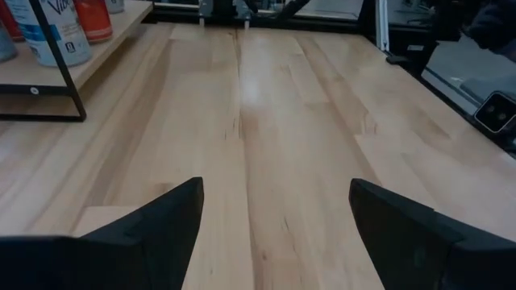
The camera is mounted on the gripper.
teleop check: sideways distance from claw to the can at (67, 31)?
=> For the can at (67, 31): 9 inches left.
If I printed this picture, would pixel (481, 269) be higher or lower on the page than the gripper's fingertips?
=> Pixel (481, 269) is lower in the picture.
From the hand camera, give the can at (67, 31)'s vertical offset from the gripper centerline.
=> I'd say 3 inches up.
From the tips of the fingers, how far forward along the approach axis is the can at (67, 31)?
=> Roughly 8 inches ahead of the tips.
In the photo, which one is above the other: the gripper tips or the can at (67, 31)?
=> The can at (67, 31) appears above the gripper tips in the photo.
